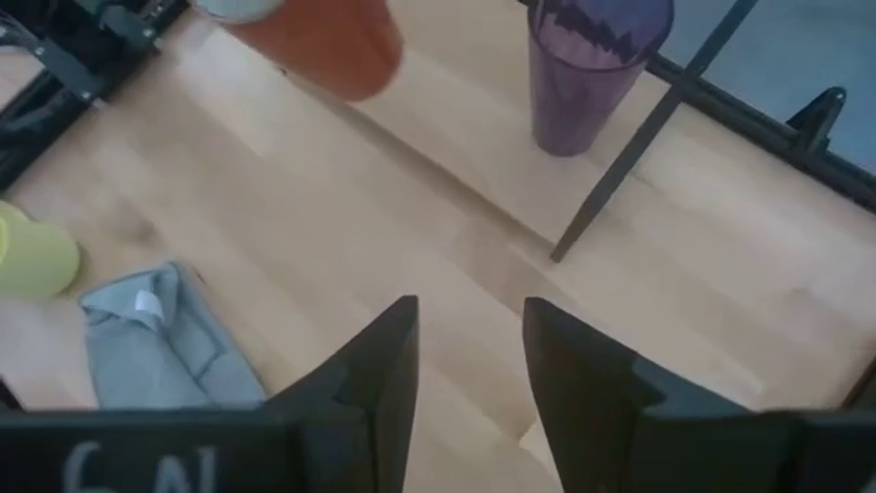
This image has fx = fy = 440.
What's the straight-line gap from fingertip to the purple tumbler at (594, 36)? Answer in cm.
about 27.2 centimetres
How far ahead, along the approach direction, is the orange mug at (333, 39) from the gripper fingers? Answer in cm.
about 19.1 centimetres
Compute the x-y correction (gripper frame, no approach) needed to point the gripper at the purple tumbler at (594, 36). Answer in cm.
right 9.9 centimetres, up 8.6 centimetres
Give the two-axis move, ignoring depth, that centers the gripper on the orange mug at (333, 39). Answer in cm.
left 7.1 centimetres, up 8.0 centimetres
